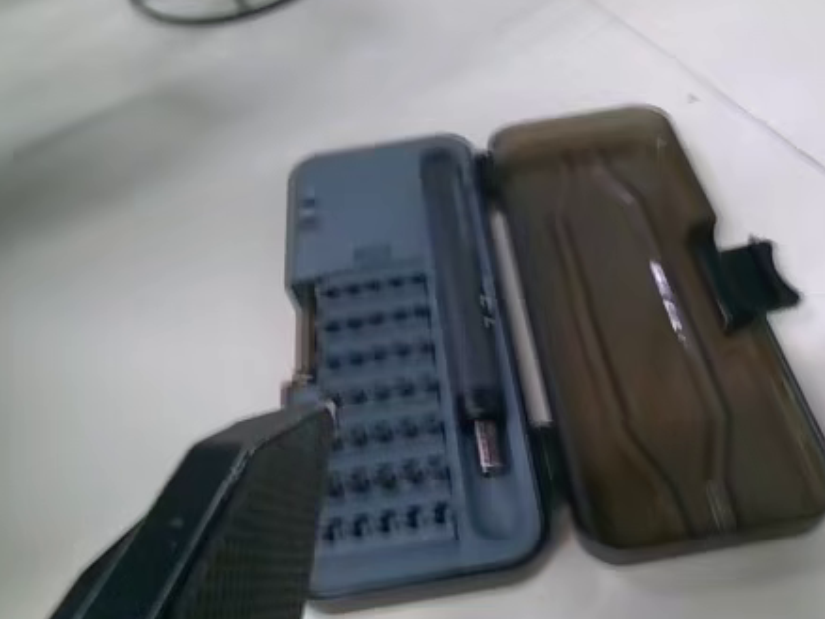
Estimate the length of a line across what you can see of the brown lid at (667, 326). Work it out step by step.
Physical span ≈ 10.0 cm
Opposite edges: (540, 358), (794, 295)
Span in the image = √((794 − 540)² + (358 − 295)²) = 262 px
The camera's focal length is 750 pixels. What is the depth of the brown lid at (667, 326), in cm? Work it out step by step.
Depth = focal length × physical span ÷ span in the image = 750 × 10.0 ÷ 262 = 28.6 cm
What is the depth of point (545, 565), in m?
0.229
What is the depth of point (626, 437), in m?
0.247
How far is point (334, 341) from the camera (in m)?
0.270
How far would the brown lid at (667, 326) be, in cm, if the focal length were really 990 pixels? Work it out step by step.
Depth = focal length × physical span ÷ span in the image = 990 × 10.0 ÷ 262 = 37.8 cm
